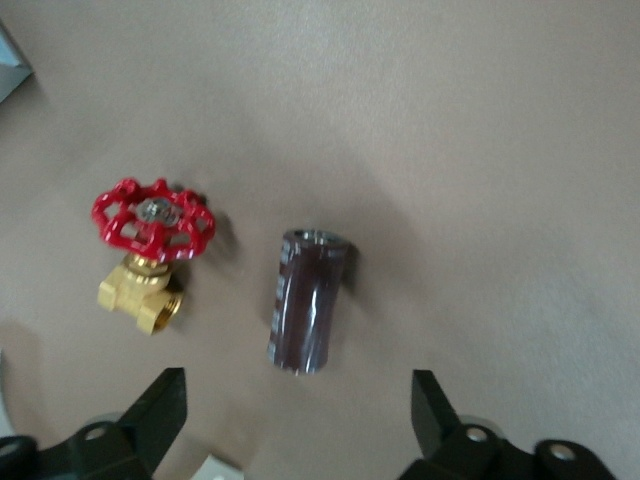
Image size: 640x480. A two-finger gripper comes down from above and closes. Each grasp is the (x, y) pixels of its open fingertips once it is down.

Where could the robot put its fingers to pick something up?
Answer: [[262, 284], [360, 307]]

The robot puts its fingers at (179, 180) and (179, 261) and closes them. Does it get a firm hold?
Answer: Yes

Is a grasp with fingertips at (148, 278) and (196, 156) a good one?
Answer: Yes

